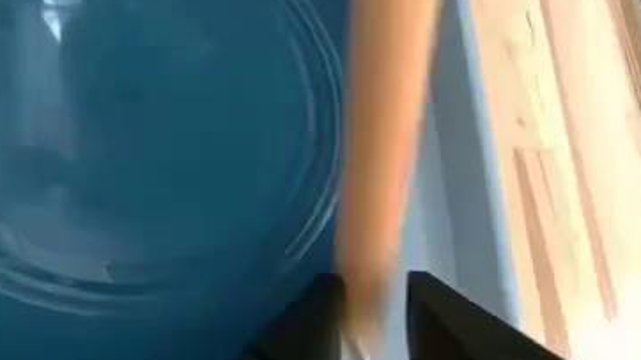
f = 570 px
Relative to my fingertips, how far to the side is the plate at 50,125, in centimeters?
Left: 12.1 centimeters
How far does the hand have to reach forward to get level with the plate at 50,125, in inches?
5.0 inches
